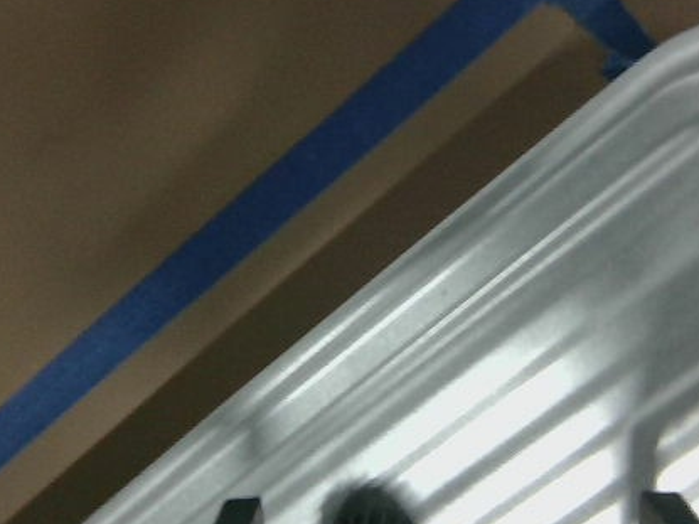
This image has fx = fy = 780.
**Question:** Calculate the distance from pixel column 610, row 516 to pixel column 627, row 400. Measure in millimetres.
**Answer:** I get 25 mm.

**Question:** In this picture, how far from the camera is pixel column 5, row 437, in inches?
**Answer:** Pixel column 5, row 437 sits about 6.8 in away.

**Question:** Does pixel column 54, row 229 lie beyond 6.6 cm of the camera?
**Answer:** yes

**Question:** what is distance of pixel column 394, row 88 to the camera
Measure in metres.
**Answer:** The depth is 0.141 m.

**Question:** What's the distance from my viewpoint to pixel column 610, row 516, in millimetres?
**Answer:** Roughly 155 mm.

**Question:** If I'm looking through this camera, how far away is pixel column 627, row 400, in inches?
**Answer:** I'd estimate 5.9 in.

